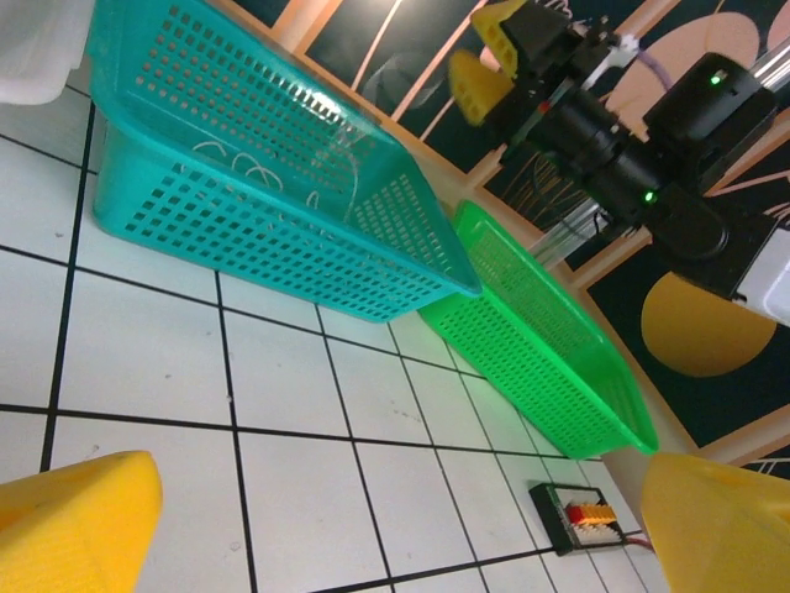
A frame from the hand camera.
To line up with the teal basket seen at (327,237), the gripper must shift left.
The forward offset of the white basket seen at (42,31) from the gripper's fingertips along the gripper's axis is 22 cm.
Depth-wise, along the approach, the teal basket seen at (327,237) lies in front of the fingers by 27 cm.
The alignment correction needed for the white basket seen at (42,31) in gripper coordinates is 19 cm to the left and 9 cm up.
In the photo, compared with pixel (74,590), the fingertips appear higher.
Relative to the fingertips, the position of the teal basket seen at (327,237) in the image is higher.
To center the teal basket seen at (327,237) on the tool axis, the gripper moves 5 cm to the left and 5 cm down.
